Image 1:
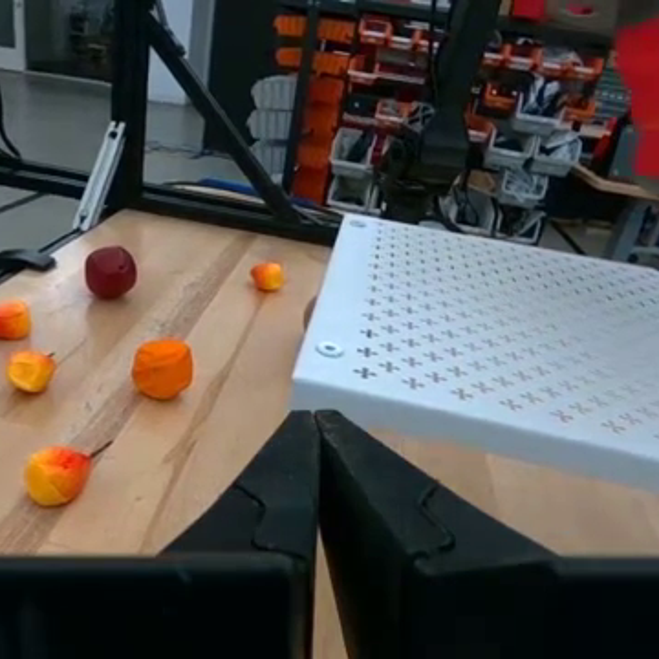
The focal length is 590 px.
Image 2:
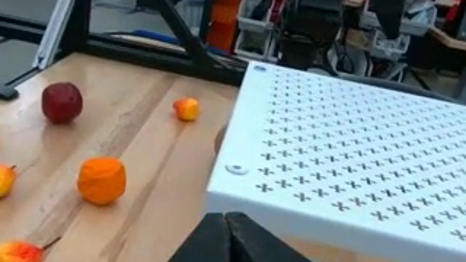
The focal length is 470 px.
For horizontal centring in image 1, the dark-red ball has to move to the right.
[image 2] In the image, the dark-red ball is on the left.
